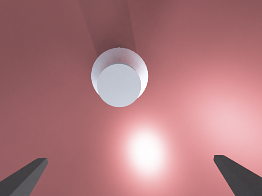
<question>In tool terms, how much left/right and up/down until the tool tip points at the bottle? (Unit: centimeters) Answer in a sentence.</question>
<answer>You point straight at the bottle after moving 0.7 cm left and 4.2 cm up.</answer>
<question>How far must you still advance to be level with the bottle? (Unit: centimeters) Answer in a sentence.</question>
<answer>Counting only the direction the gripper points, the bottle is ahead of the jaw tips by 2.9 cm.</answer>
